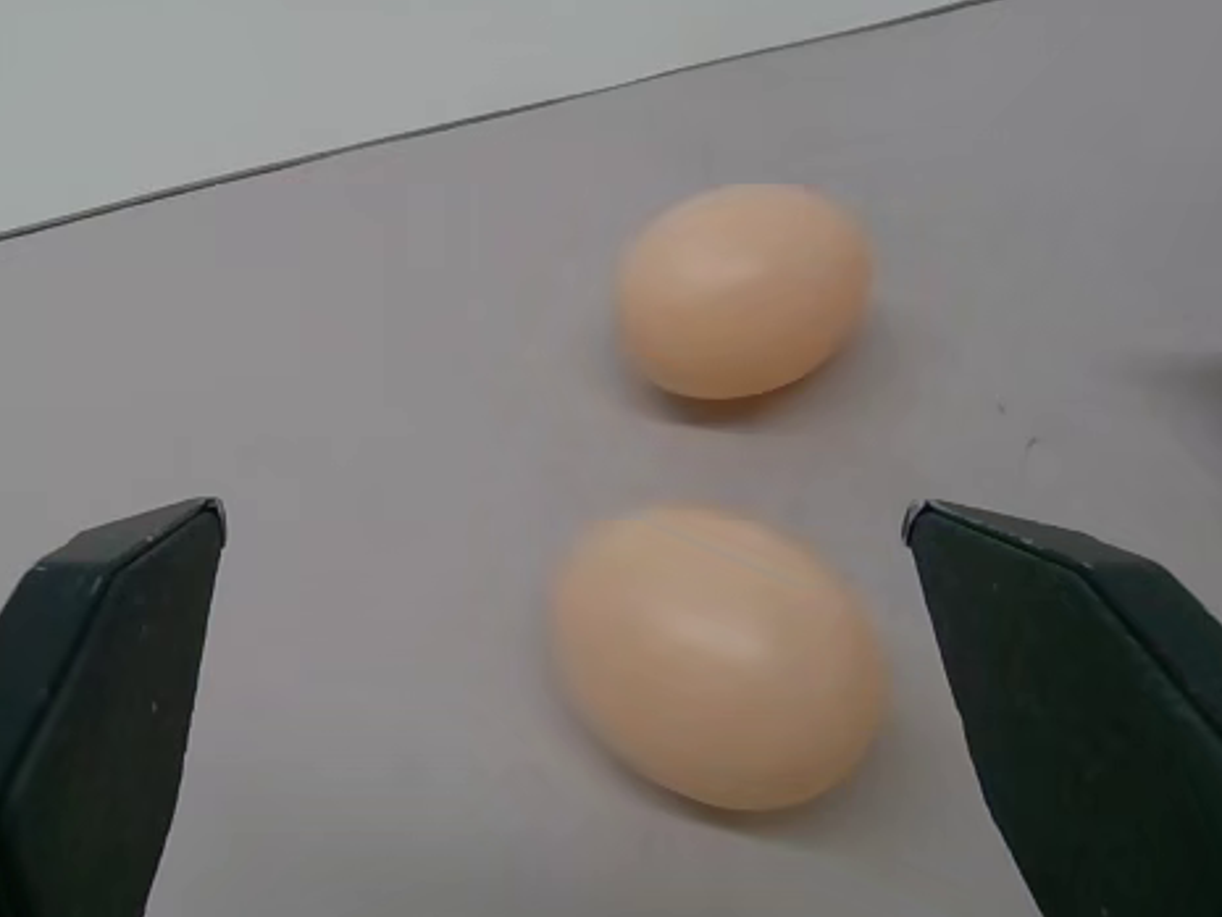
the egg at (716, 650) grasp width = 2.0 inches
